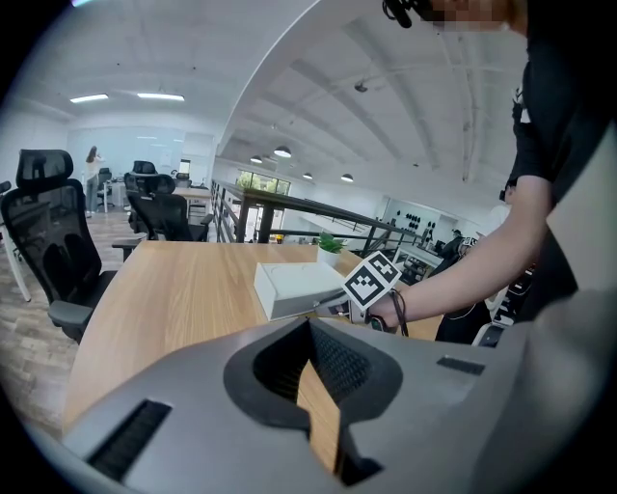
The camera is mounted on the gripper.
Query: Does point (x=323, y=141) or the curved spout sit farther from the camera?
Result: No curved spout in view, so I can't say.
